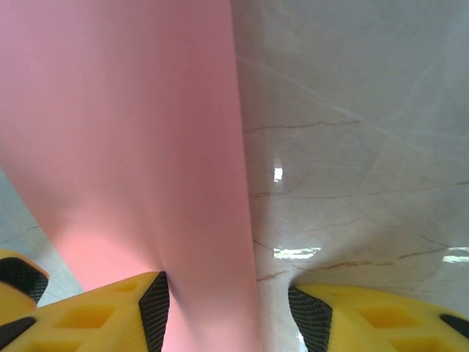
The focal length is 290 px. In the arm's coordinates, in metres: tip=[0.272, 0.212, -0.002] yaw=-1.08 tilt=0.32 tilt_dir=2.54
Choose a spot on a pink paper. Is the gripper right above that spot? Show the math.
Pink paper: pixel (133, 147)
Spot straight below the gripper: (235, 285)
Offset right in the image ≈ -0.019 m
Offset up in the image ≈ 0.053 m
Image right, in the arm's axes = (cos(yaw), sin(yaw)) = (cos(-1.08), sin(-1.08)) = (0.471, -0.882)
Image up, in the arm's axes = (-sin(yaw), cos(yaw)) = (0.882, 0.471)
Move = offset right × image right + offset up × image up = -0.019 × (0.471, -0.882) + 0.053 × (0.882, 0.471) = (0.038, 0.042) m
Target = tip + move = (0.272, 0.212) + (0.038, 0.042) = (0.310, 0.254) m
Distance to move = √(0.038² + 0.042²) = 0.057 m
Lined up (within 0.02 m)? 0.057 ≥ 0.02, so no
